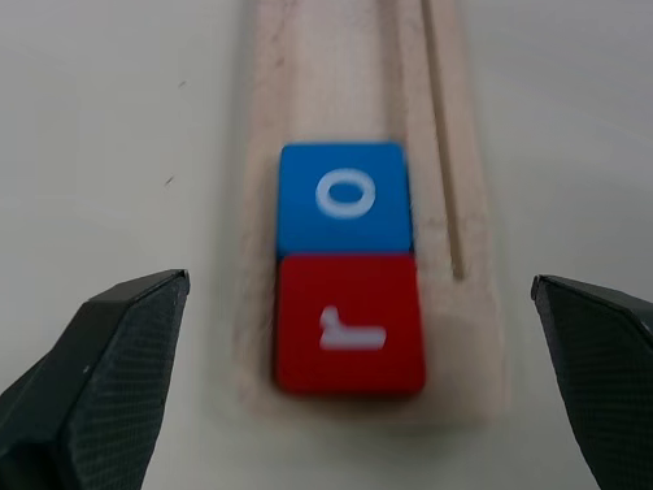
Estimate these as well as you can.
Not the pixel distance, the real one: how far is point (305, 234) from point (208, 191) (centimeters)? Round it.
4 centimeters
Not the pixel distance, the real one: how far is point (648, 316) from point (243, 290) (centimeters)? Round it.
9 centimeters
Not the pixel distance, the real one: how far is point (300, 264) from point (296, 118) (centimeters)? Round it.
6 centimeters
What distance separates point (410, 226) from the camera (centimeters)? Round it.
13 centimeters
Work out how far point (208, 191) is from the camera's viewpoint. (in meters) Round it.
0.16 meters
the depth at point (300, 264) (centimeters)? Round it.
12 centimeters
